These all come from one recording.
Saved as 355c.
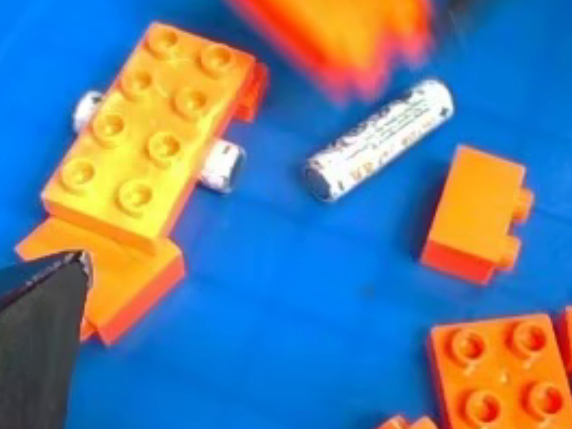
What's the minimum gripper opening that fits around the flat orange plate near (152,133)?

2.8 cm

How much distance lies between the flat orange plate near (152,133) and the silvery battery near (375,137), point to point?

5.6 cm

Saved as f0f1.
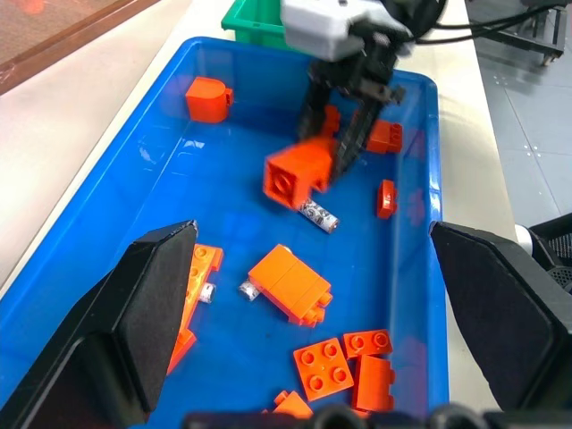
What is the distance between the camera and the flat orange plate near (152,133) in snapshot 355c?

20.4 cm

